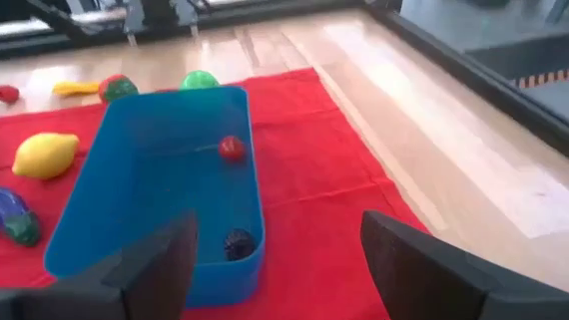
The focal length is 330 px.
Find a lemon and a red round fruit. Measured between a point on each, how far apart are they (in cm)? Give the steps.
Lemon: pixel (44, 158), depth ≈ 30.6 cm
Red round fruit: pixel (231, 146), depth ≈ 31.2 cm
Offset in the image plane ≈ 17.8 cm
Depth offset = 31.2 - 30.6 = 0.6 cm
Straight-line distance = √(offset in the image plane² + depth offset²) = √(17.8² + 0.6²) = 17.8 cm
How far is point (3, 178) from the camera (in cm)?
33.0
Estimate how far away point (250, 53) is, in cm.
50.3
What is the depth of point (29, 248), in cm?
26.5
